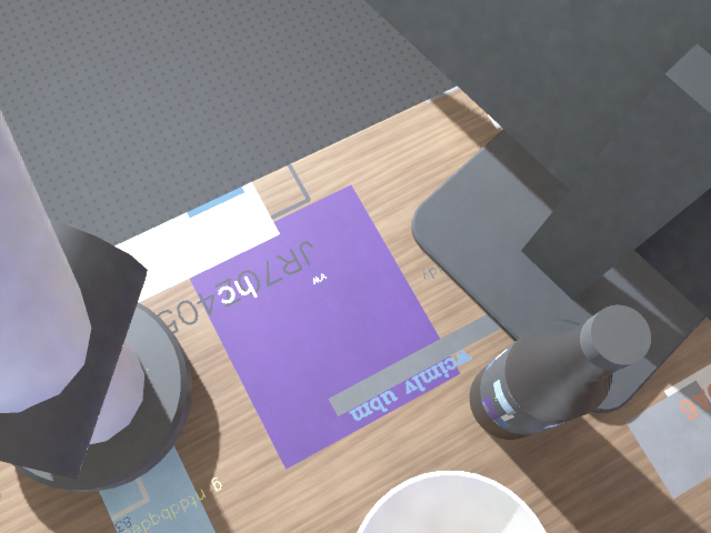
Q1. I need to know: is the point at (552, 404) over 100 centimetres from the camera?
A1. no

Q2. What's the length of the vector from the point at (499, 281) to the bottle at (557, 372)? Use centimeters.
A2. Somewhere around 19.1 centimetres.

Q3. Could you figure out which of the point at (184, 383) and the bottle at (557, 372) is farther away?
A3. Farther: the point at (184, 383)

Q4. What's the camera depth reading for the point at (572, 143)? Use centimeters.
A4. It's 53.9 centimetres away.

Q5. For the log: distance between the point at (552, 404) and the point at (128, 77)? Use centimeters.
A5. It comes to 127.2 centimetres.

